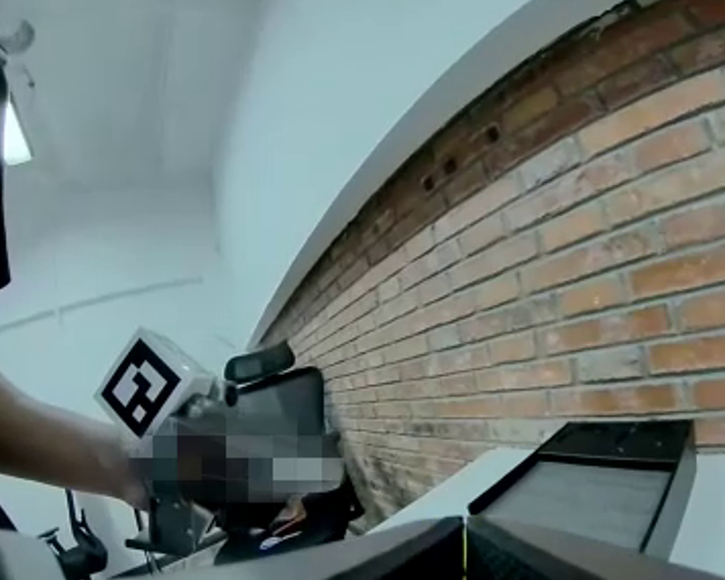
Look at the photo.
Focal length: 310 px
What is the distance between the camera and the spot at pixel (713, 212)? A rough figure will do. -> ~23 cm.
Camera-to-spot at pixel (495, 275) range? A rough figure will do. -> ~56 cm.
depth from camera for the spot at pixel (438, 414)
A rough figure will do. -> ~74 cm.
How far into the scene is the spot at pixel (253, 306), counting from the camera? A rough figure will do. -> ~188 cm.
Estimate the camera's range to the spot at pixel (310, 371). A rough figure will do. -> ~143 cm.
